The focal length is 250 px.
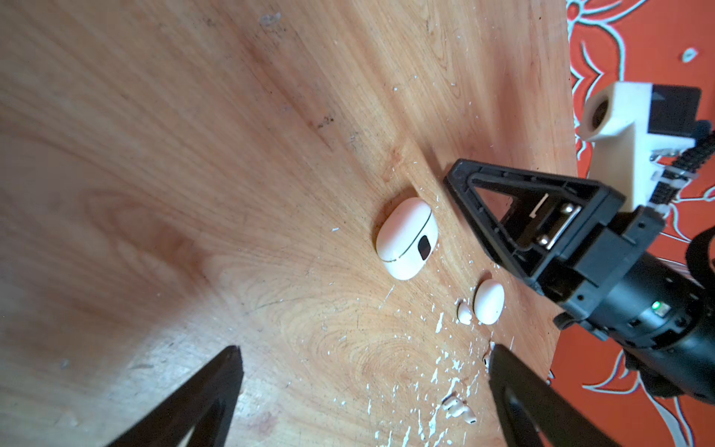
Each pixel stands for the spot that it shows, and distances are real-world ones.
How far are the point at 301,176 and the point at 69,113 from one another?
0.085m

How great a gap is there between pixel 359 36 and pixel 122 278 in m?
0.162

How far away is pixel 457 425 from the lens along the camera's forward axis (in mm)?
316

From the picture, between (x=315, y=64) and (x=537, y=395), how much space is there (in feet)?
0.515

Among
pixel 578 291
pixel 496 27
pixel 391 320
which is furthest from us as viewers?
pixel 496 27

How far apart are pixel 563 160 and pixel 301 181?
1.801ft

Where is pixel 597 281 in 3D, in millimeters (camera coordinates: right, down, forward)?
(127, 34, 135)

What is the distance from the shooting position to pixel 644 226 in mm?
131

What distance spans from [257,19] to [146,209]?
9.0 cm

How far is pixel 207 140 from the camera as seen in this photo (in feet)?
0.354

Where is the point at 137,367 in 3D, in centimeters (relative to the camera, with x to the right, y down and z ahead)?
(-9.2, 5.8, 10.2)

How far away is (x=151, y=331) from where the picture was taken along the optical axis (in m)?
0.103

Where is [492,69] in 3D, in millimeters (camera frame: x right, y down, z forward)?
(135, -142, 262)

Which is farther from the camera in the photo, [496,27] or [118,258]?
[496,27]

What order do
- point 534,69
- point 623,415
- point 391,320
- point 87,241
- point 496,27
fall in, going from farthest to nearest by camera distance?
point 623,415 → point 534,69 → point 496,27 → point 391,320 → point 87,241

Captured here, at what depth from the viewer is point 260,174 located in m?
0.124

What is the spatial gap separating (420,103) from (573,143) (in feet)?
1.648

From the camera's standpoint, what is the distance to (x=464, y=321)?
278mm

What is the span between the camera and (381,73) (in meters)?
0.166

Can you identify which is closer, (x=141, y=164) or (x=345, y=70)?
(x=141, y=164)

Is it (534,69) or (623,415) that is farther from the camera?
(623,415)

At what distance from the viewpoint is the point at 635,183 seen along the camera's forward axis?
0.508ft

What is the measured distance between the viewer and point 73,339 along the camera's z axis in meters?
0.089
